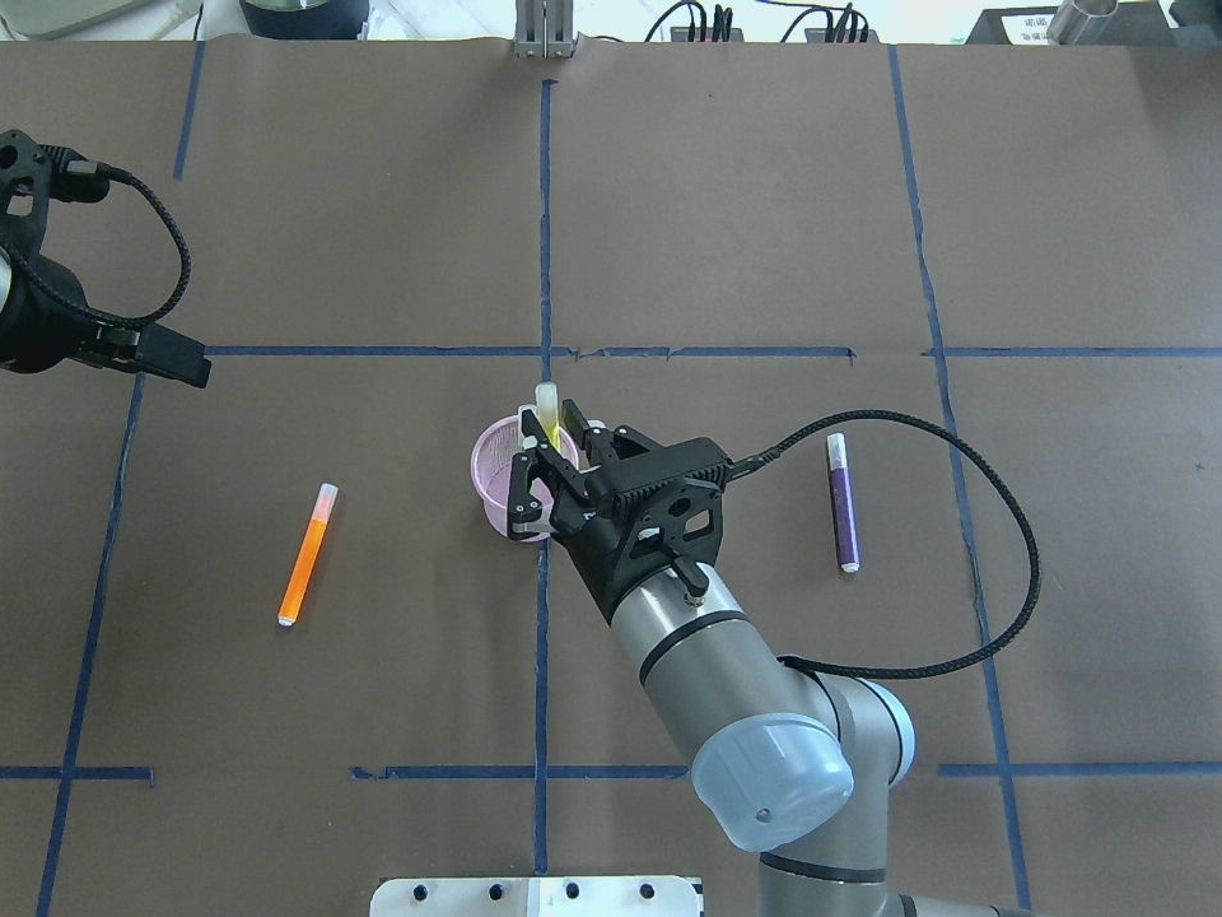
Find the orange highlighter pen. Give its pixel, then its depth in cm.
(327, 492), 83.7 cm
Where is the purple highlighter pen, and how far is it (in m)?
(844, 510), 0.834 m
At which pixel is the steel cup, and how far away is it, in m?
(1076, 22), 1.075 m
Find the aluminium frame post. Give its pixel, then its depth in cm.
(545, 29), 99.2 cm
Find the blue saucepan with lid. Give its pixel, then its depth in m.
(271, 19), 1.102 m
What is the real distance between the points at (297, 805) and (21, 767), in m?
0.238
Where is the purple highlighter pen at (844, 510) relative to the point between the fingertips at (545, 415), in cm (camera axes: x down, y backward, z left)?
8.1, -15.4, -27.7
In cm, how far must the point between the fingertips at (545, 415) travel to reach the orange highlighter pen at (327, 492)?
26.9
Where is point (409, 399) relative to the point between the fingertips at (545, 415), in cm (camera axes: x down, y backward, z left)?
-2.6, -20.3, 14.0
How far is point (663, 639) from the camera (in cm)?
50.7
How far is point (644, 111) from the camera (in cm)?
100.7
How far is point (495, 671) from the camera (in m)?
0.788
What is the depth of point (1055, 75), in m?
1.029
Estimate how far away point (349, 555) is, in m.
0.823
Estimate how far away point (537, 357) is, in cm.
89.4
